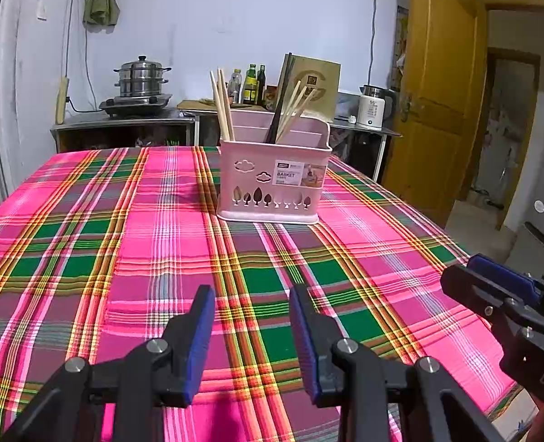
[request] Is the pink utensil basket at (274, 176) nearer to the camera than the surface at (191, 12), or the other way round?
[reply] pink utensil basket at (274, 176)
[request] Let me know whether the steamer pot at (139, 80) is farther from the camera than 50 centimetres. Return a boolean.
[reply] True
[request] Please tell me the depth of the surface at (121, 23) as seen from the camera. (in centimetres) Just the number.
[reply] 118.7
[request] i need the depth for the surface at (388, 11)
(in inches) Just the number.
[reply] 56.3
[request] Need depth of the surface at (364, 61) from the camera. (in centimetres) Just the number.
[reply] 160.5
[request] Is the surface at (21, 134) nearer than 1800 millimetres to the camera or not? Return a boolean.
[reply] True
